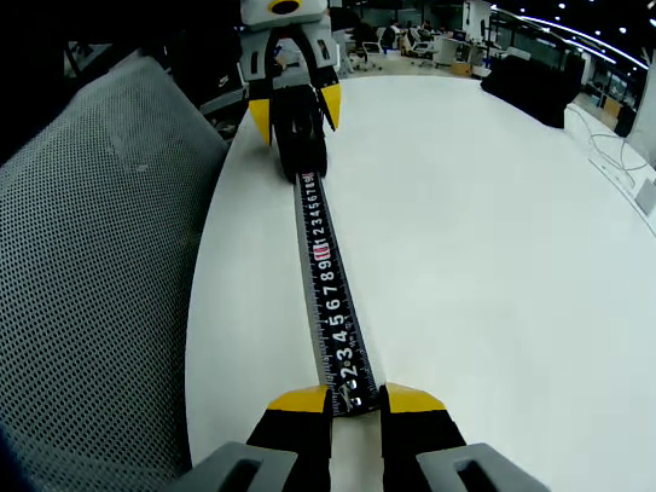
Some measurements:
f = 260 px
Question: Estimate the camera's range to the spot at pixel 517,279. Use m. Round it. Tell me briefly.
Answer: Looks like 0.15 m.

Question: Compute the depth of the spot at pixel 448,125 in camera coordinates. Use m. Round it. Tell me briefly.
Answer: 0.31 m, roughly.

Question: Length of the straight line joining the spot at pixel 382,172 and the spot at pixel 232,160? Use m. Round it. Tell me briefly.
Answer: approx 0.20 m

